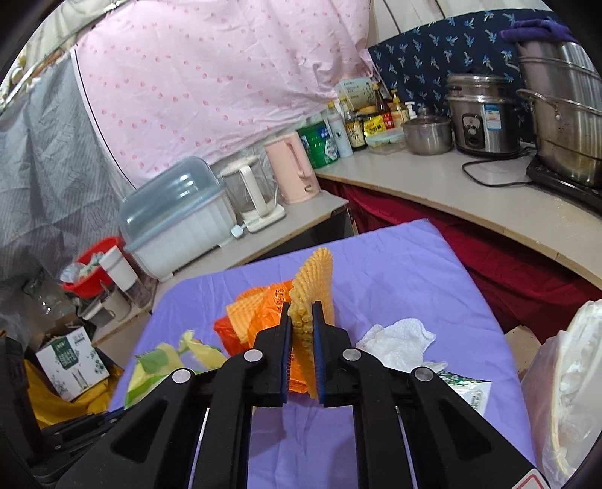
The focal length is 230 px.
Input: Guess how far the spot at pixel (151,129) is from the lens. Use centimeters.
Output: 63.7
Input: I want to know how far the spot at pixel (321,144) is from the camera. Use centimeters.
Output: 84.5
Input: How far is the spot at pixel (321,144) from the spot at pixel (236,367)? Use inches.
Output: 35.8
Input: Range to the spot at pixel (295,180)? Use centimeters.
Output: 78.3
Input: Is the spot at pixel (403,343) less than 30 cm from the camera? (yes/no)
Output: yes
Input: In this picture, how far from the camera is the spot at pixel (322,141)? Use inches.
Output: 33.2
